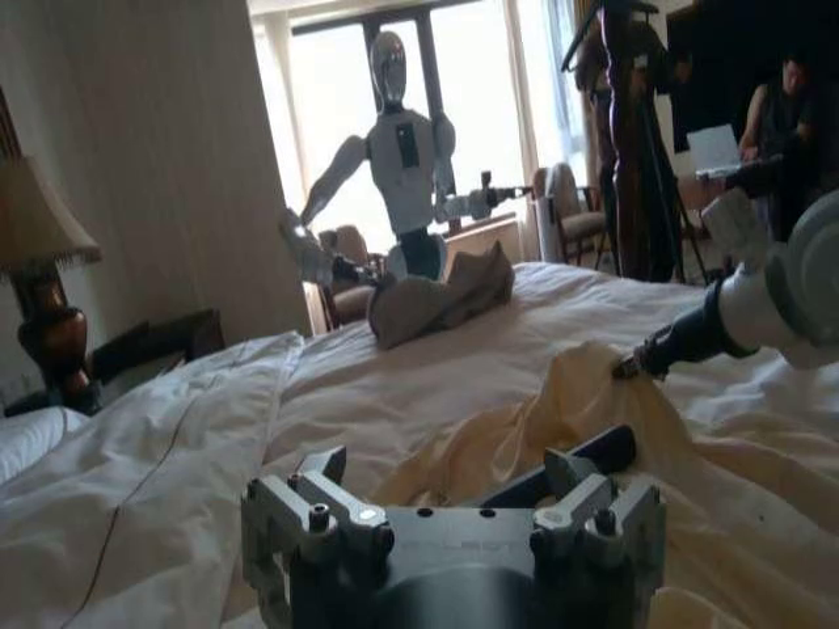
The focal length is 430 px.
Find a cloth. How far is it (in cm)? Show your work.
Pixel: (417, 307)
Opposite edges: (371, 328), (510, 266)
Apparent span = √((510 − 371)² + (328 − 266)²) = 152 px
True span ≈ 47.2 cm
Depth = focal length × true span / apparent span = 430 × 47.2 / 152 = 133.5 cm
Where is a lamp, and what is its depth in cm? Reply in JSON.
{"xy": [42, 236], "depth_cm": 158.8}
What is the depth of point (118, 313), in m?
2.69
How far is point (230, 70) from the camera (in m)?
3.10
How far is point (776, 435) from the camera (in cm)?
50.2
